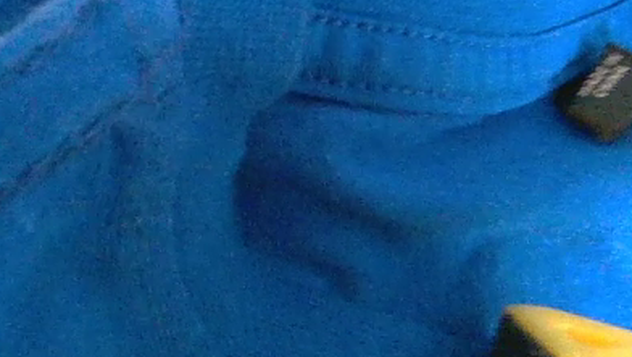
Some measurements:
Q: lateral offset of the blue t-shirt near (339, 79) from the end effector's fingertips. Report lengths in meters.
right: 0.010
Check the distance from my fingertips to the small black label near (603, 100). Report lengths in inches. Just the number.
2.7
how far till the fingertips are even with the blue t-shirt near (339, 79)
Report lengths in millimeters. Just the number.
11
